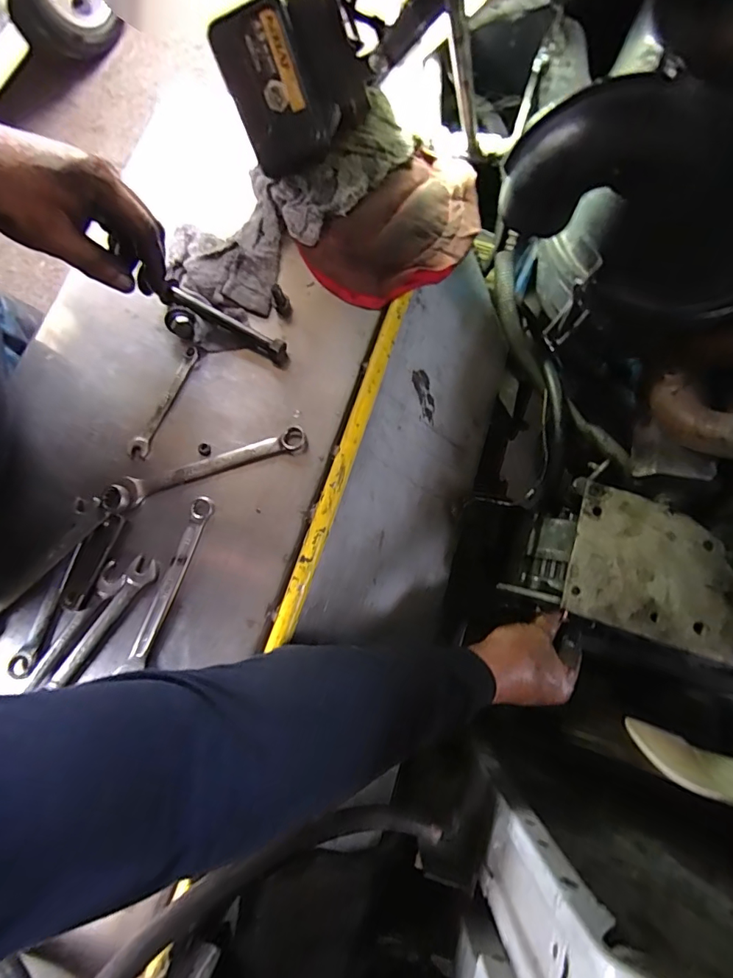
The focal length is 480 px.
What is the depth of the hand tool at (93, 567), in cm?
38.7
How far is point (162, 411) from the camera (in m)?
0.43
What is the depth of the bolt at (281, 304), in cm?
44.4
